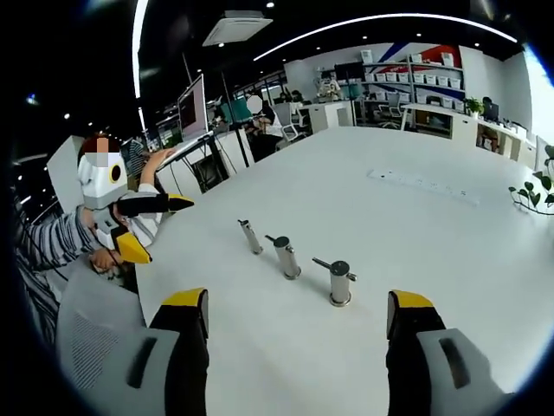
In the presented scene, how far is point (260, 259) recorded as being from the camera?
288mm

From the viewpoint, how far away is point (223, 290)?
0.248m

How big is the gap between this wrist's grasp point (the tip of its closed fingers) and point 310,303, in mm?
99

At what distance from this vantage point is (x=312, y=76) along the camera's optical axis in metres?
4.567

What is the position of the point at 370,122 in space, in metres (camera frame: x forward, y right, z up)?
(4.262, 2.280, 2.461)

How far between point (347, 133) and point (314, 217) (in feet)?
2.305

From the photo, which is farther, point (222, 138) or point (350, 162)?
point (222, 138)

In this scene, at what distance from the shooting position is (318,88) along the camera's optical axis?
4.580m

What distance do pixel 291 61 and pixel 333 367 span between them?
687.4cm

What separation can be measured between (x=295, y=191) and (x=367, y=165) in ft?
0.754

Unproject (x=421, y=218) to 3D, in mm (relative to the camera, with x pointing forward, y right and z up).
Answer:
(271, 244, -12)

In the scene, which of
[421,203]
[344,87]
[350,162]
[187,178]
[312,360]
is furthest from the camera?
[344,87]

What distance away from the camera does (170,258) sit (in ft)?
1.092

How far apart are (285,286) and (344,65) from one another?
14.129ft

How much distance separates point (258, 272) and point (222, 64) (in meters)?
2.271

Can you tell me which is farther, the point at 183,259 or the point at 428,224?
the point at 183,259

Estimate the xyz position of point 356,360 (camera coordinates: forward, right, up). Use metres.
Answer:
(0.134, 0.070, -0.153)

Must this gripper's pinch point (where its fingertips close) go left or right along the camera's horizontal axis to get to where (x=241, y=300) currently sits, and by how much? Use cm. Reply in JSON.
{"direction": "left", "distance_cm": 7.0}

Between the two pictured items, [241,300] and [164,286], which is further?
[164,286]

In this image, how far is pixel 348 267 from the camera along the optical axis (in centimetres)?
16.9

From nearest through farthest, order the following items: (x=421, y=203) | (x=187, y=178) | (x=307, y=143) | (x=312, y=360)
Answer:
(x=312, y=360)
(x=421, y=203)
(x=307, y=143)
(x=187, y=178)

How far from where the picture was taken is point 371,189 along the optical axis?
1.258 feet

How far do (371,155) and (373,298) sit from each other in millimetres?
492

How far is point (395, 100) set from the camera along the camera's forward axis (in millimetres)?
3535

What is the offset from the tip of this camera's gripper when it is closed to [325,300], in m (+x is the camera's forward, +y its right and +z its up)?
(0.081, 0.042, -0.048)

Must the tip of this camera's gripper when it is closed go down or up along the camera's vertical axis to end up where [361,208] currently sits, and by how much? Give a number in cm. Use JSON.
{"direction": "up", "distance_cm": 6.9}

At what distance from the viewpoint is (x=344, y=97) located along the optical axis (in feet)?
12.198
